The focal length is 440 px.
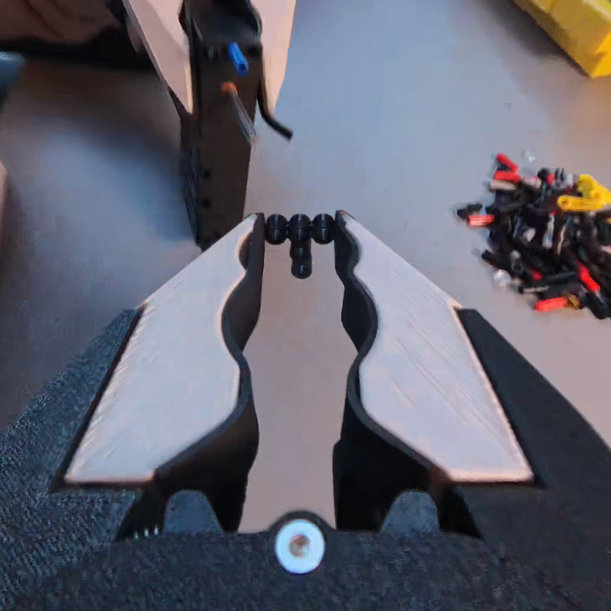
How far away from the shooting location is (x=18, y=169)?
272mm

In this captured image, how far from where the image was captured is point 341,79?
1.055 ft

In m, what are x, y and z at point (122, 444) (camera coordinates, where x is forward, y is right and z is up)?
(0.069, -0.028, -0.021)

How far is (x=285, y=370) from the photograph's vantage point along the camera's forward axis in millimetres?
216

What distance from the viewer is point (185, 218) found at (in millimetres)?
257

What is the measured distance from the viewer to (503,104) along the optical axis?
312 millimetres

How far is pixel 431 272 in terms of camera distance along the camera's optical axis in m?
0.243

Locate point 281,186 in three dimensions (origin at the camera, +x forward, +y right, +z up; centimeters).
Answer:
(27.1, -1.6, 7.7)

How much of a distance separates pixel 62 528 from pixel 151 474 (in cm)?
1.2

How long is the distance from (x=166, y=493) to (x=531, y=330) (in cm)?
21.3

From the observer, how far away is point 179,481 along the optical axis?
0.067 metres

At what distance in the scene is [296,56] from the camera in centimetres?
33.5
